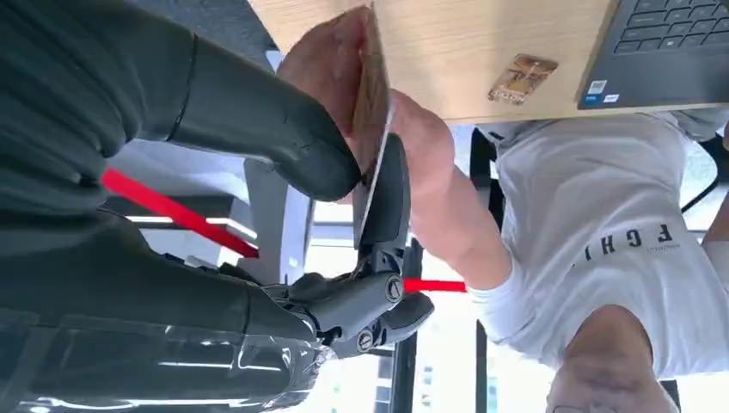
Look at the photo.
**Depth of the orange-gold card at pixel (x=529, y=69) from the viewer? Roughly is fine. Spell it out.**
Forty-five centimetres.

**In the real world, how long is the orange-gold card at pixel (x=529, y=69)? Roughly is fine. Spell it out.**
Eight centimetres.

